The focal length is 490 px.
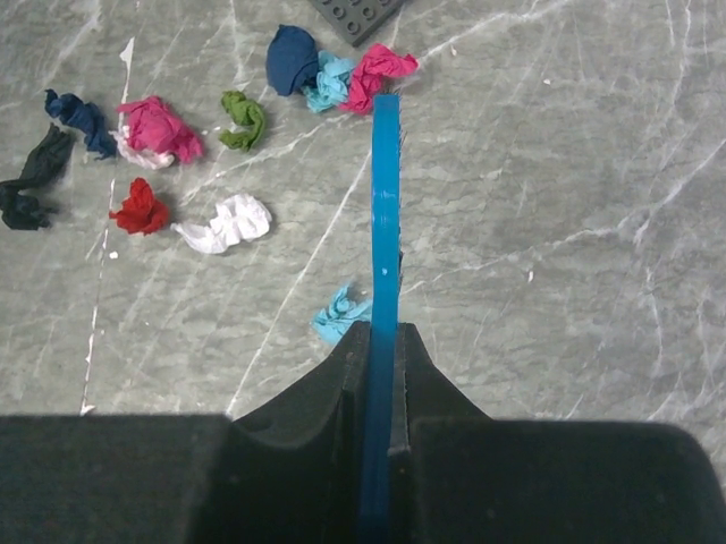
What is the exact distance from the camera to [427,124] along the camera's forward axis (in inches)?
15.05

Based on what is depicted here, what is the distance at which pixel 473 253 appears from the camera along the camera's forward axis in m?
0.38

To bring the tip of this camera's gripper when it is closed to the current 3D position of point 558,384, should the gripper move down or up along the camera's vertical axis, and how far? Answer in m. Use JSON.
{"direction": "down", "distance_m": 0.069}

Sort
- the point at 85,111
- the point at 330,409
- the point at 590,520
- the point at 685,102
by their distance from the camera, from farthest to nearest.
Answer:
the point at 85,111 > the point at 685,102 > the point at 330,409 > the point at 590,520

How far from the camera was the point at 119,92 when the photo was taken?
410 mm

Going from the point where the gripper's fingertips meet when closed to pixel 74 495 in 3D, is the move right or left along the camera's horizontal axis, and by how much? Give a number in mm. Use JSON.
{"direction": "left", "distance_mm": 25}

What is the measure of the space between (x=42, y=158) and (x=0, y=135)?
4.7 centimetres

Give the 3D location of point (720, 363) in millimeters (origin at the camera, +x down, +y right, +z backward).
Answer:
(70, 276, -355)

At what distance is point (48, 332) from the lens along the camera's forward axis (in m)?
0.41

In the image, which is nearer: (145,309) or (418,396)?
(418,396)

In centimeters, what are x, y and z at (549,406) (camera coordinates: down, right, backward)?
(10.4, 14.4, -36.8)

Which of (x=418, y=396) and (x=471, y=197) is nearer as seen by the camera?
(x=418, y=396)

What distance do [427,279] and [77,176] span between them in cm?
29.2

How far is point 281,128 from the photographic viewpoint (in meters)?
0.40

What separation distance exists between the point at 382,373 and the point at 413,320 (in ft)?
0.92

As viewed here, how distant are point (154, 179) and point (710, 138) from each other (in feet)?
1.44

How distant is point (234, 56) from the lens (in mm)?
400

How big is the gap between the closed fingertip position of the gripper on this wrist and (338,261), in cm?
24.1

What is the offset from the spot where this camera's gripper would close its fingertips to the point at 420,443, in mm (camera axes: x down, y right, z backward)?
(-6, -3, 116)

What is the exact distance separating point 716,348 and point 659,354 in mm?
44

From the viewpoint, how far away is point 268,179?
1.296 feet

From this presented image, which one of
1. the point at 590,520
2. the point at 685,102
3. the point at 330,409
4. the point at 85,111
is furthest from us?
the point at 85,111

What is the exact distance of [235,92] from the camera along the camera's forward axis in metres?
0.38

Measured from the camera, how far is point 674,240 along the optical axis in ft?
1.18

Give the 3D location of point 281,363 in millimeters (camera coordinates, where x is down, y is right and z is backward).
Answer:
(71, -62, -391)

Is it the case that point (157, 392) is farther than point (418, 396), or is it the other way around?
point (157, 392)
